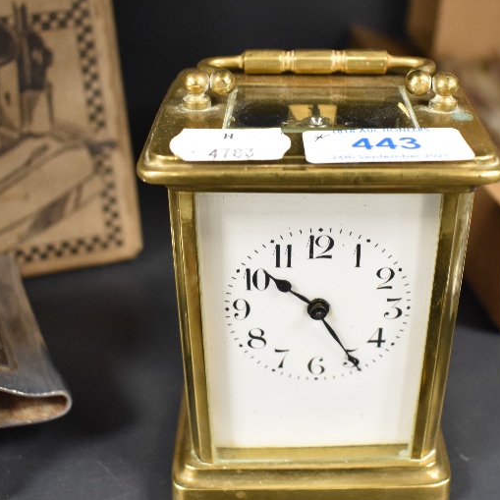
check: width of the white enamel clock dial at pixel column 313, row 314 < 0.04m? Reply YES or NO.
NO
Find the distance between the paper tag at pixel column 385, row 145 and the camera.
approx. 30.0cm
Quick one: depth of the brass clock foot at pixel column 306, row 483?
approx. 34.9cm
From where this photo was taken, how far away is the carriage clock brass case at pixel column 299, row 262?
approx. 32.2cm
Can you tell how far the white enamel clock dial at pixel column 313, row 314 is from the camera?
approx. 32.8cm
